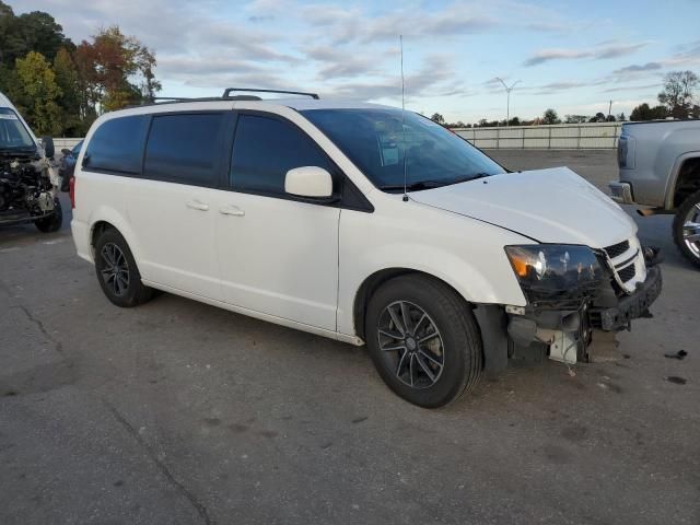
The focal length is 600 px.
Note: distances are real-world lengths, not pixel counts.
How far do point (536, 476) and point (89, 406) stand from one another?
8.61ft

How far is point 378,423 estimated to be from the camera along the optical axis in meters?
3.37

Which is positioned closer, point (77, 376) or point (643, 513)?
point (643, 513)

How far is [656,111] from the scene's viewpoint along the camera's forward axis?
155 feet

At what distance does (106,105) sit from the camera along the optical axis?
71875 millimetres

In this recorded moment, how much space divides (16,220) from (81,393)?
6.83m

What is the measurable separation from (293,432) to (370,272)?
3.29 feet

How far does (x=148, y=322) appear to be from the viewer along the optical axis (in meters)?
5.24

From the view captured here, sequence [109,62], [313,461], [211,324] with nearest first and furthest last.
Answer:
[313,461] < [211,324] < [109,62]

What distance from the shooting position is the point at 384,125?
14.1ft

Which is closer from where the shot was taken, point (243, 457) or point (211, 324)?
point (243, 457)

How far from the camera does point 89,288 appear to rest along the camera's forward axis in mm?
6492

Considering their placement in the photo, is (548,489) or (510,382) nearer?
(548,489)

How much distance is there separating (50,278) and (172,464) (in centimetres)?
488

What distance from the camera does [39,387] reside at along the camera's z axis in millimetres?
3963

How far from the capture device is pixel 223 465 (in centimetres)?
299

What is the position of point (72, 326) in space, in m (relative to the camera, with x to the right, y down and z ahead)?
(-2.42, 0.56, 5.21)

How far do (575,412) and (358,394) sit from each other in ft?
4.22

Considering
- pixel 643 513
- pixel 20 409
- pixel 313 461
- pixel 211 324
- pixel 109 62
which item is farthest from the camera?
pixel 109 62

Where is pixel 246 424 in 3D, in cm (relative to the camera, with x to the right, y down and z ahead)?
(-59, 93, 340)

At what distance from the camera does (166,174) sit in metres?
4.78

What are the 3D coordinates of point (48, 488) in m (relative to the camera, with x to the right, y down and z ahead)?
(-1.43, 1.07, 2.83)

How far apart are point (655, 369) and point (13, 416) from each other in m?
4.08
